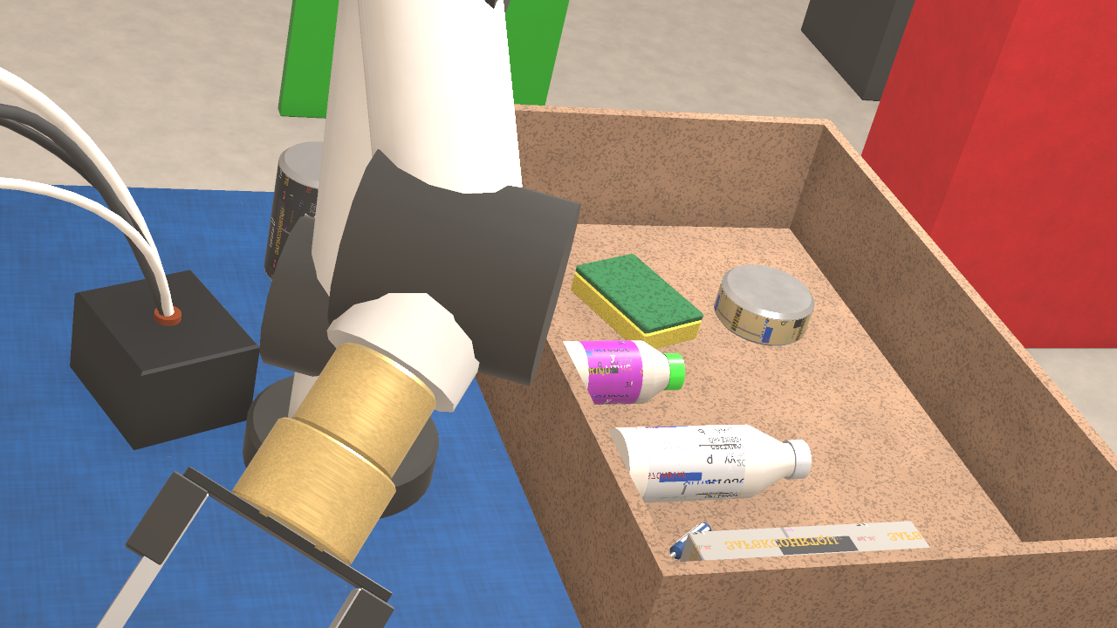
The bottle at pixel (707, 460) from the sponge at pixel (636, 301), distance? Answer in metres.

0.24 m

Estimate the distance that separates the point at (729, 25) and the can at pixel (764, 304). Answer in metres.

3.24 m

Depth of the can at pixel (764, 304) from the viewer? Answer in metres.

1.48 m

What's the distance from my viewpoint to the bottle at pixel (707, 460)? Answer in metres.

1.25 m

